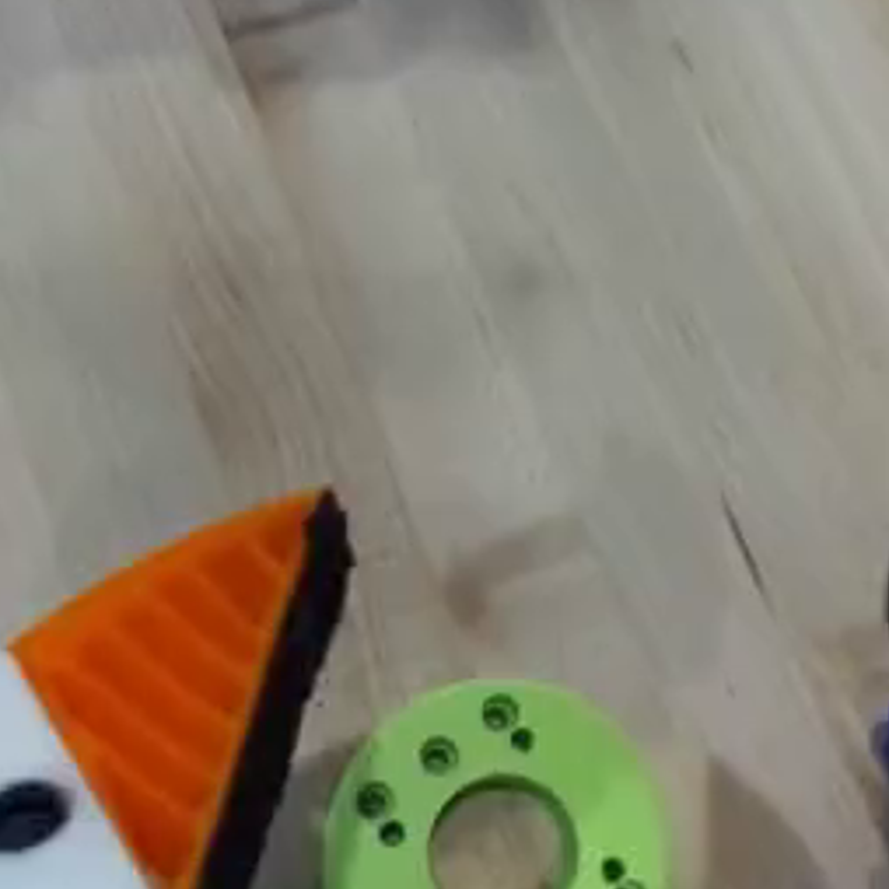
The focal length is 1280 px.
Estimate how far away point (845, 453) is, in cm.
40.4
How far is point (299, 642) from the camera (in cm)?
18.2
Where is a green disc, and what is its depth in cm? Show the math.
Pixel: (495, 859)
Opposite edges: (330, 814), (662, 830)
Size in the image = sqrt((662 - 330)^2 + (830 - 814)^2) = 332 px
Physical size ≈ 8.4 cm
Distance = focal length * physical size / size in the image = 1280 * 8.4 / 332 = 32.4 cm
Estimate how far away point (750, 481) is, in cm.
39.3
